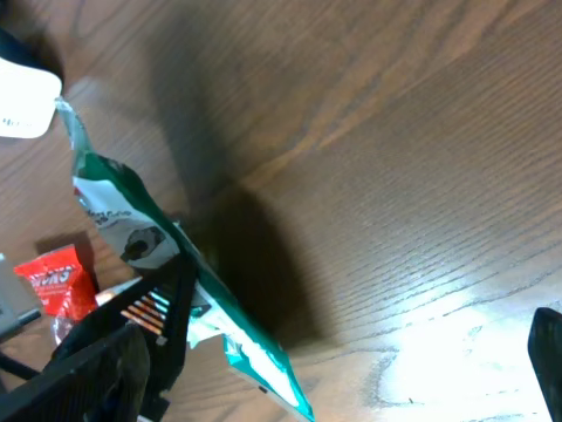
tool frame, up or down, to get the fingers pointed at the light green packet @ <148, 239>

down

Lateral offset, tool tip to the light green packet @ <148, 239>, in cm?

left: 12.6

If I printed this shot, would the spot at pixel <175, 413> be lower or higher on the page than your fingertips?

lower

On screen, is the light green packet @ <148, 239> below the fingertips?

no

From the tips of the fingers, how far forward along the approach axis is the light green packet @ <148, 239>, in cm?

15.8

